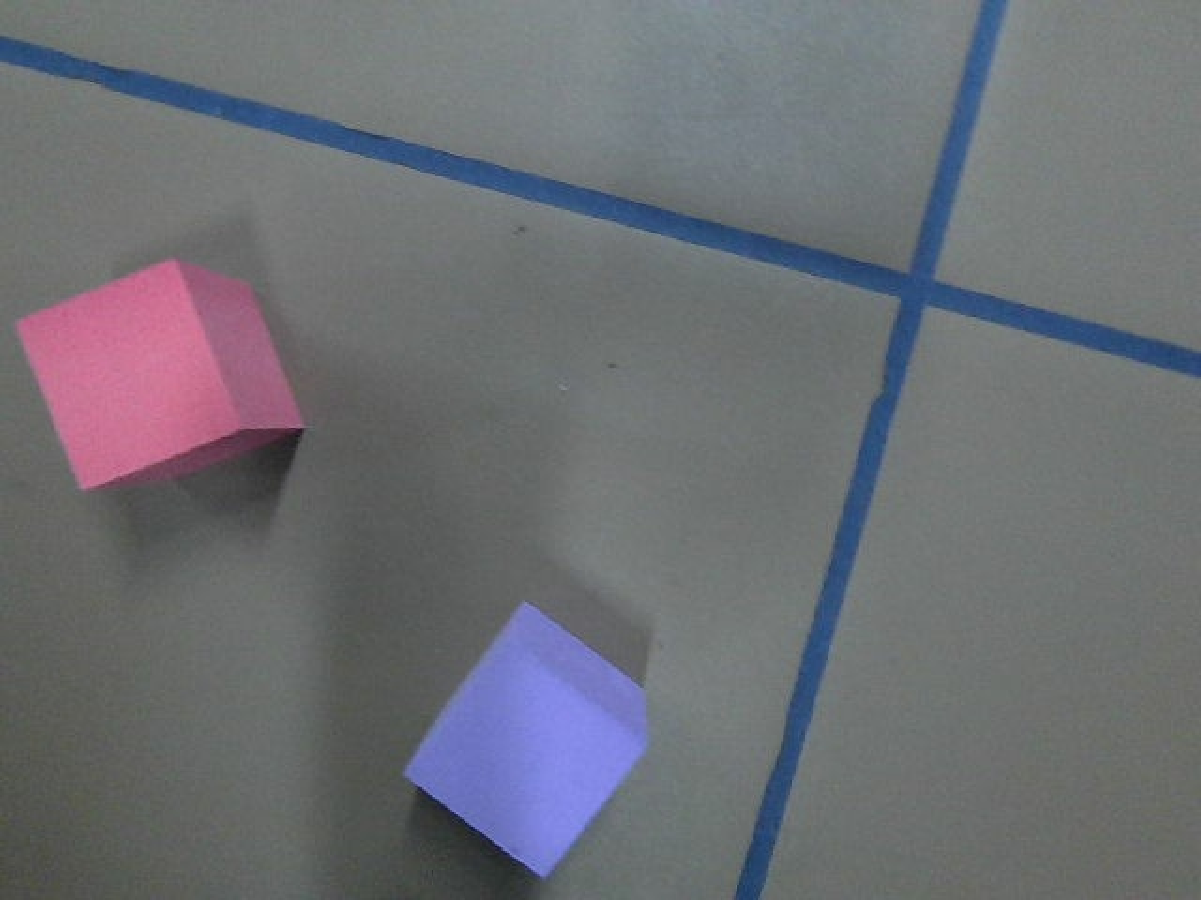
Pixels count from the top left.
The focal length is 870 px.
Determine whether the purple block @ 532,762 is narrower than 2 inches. No.
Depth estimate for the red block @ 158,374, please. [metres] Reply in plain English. The estimated depth of the red block @ 158,374 from the camera is 0.292 metres.
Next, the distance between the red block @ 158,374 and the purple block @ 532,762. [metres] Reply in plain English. The distance from the red block @ 158,374 to the purple block @ 532,762 is 0.181 metres.
